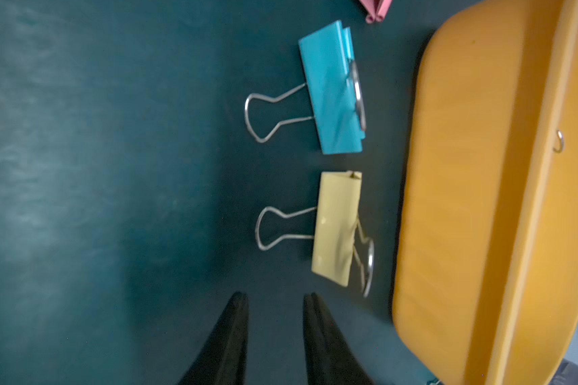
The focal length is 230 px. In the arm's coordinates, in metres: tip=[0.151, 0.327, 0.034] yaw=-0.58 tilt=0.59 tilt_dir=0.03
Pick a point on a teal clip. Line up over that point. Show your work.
Teal clip: pixel (326, 46)
Where the gripper would land: (250, 278)
Gap right in the image ≈ 0.027 m
Gap up in the image ≈ 0.101 m
Image right, in the arm's axes = (cos(yaw), sin(yaw)) = (cos(-0.58), sin(-0.58)) = (0.836, -0.548)
Image up, in the arm's axes = (-sin(yaw), cos(yaw)) = (0.548, 0.836)
Move = gap right × image right + gap up × image up = 0.027 × (0.836, -0.548) + 0.101 × (0.548, 0.836) = (0.078, 0.070) m
Goal = tip + move = (0.151, 0.327) + (0.078, 0.070) = (0.229, 0.397) m
Distance to move = √(0.078² + 0.070²) = 0.105 m
Lined up before moving (within 0.02 m)? 0.105 ≥ 0.02, so no
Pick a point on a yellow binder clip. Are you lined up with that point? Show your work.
Yellow binder clip: pixel (337, 218)
Where the gripper would land: (250, 278)
Gap right in the image ≈ 0.040 m
Gap up in the image ≈ 0.029 m
Image right, in the arm's axes = (cos(yaw), sin(yaw)) = (cos(-0.58), sin(-0.58)) = (0.836, -0.548)
Image up, in the arm's axes = (-sin(yaw), cos(yaw)) = (0.548, 0.836)
Move = gap right × image right + gap up × image up = 0.040 × (0.836, -0.548) + 0.029 × (0.548, 0.836) = (0.049, 0.002) m
Goal = tip + move = (0.151, 0.327) + (0.049, 0.002) = (0.200, 0.329) m
Distance to move = √(0.049² + 0.002²) = 0.049 m
Lined up (within 0.02 m)? 0.049 ≥ 0.02, so no
